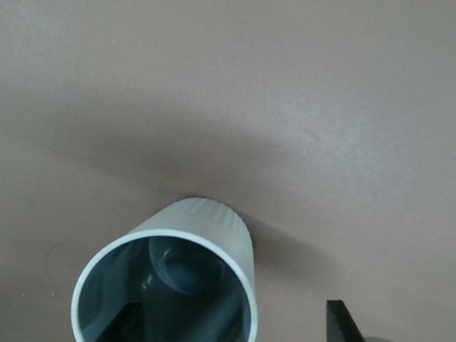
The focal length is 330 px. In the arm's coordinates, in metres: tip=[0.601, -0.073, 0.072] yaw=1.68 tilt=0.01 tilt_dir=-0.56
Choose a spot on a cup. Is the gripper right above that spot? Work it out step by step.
Cup: pixel (206, 230)
Where the gripper would land: (235, 309)
Error right in the picture ≈ -0.012 m
Error up in the picture ≈ 0.043 m
Picture right, in the arm's axes = (cos(yaw), sin(yaw)) = (cos(1.68), sin(1.68)) = (-0.109, 0.994)
Picture up, in the arm's axes = (-sin(yaw), cos(yaw)) = (-0.994, -0.109)
Move = error right × picture right + error up × picture up = -0.012 × (-0.109, 0.994) + 0.043 × (-0.994, -0.109) = (-0.041, -0.017) m
Target = tip + move = (0.601, -0.073) + (-0.041, -0.017) = (0.560, -0.090) m
Length of the move = √((-0.041)² + (-0.017)²) = 0.044 m
Lined up (within 0.02 m)? 0.044 ≥ 0.02, so no
